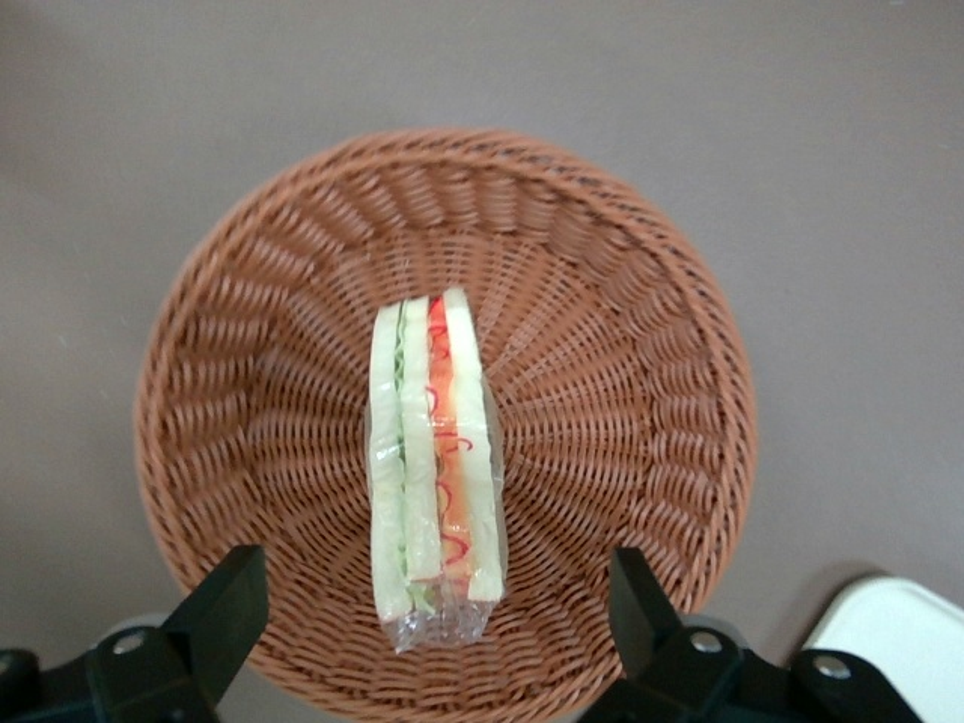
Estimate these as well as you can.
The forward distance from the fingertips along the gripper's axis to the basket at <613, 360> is 15.7 cm.
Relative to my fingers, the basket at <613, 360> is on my right.
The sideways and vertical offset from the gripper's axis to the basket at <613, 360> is 8.1 cm right and 3.1 cm up.
